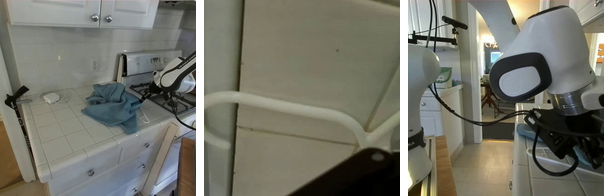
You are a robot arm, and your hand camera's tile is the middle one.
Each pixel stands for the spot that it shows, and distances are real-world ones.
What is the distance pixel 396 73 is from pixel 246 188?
175mm

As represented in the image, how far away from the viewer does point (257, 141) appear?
24.2cm

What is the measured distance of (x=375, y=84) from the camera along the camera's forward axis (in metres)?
0.188

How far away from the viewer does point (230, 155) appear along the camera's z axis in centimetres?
26.3

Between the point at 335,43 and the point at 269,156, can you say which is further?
the point at 269,156

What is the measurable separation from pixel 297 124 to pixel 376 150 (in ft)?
0.356

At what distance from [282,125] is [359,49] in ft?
0.268

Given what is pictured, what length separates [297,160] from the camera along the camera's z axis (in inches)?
10.14

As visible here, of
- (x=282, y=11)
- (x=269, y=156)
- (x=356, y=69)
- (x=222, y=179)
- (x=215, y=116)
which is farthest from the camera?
(x=222, y=179)

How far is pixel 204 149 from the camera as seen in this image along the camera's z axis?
0.850 ft

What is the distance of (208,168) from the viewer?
27.8 centimetres

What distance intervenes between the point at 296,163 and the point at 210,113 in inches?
2.89

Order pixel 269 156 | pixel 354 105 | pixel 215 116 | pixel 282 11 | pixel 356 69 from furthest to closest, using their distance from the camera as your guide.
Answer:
pixel 269 156
pixel 215 116
pixel 354 105
pixel 356 69
pixel 282 11

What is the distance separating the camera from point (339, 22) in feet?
0.526

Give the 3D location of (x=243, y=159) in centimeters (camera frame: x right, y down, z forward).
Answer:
(-4.1, 4.6, 26.3)

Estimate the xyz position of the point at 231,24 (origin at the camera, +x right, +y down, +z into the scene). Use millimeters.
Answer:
(-33, -36, 173)

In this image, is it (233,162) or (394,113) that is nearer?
(394,113)

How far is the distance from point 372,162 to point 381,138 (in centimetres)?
10.8

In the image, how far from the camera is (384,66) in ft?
0.581

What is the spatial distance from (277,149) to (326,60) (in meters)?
0.094

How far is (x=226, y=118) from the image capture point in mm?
230

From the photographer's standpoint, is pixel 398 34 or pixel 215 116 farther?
pixel 215 116

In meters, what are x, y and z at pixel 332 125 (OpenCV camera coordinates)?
(0.020, 0.018, 0.221)
